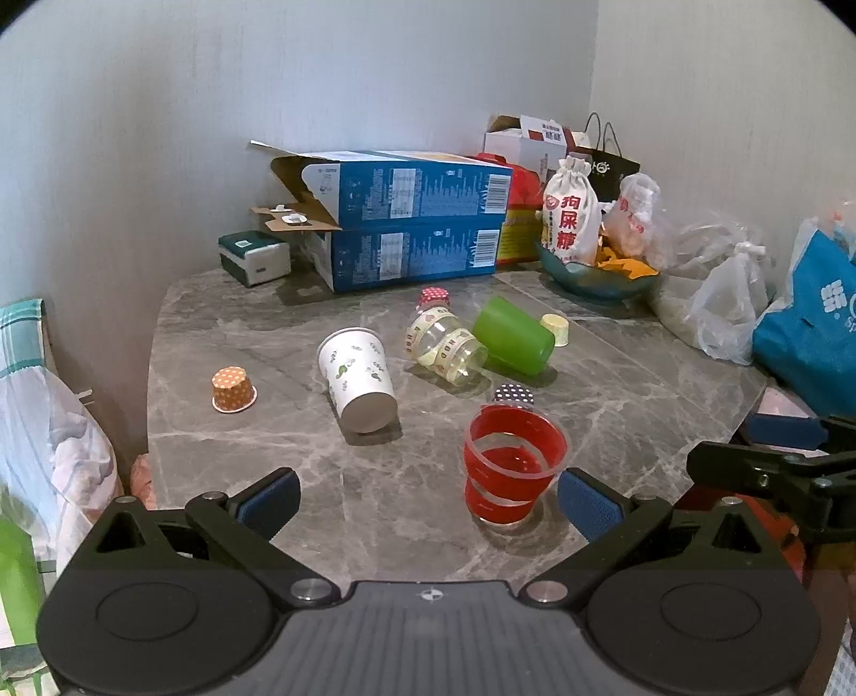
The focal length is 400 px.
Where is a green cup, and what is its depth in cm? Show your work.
Position in the image: (515, 339)
Opposite edges: (479, 313), (547, 361)
Size in pixels = sqrt((547 - 479)^2 + (361 - 313)^2) = 83 px
Real size: about 9.3 cm
Depth = focal length * real size / size in pixels = 400 * 9.3 / 83 = 44.8 cm
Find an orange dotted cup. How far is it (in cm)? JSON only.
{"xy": [236, 395], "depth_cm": 36.2}
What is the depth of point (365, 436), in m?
0.358
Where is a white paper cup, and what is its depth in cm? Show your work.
Position in the image: (352, 358)
Opposite edges: (344, 329), (370, 432)
Size in pixels = sqrt((370 - 344)^2 + (432 - 329)^2) = 106 px
Real size: about 10.1 cm
Depth = focal length * real size / size in pixels = 400 * 10.1 / 106 = 38.1 cm
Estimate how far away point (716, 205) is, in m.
0.725
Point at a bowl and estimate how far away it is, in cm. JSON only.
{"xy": [587, 281], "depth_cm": 61.6}
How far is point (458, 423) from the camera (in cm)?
38.2
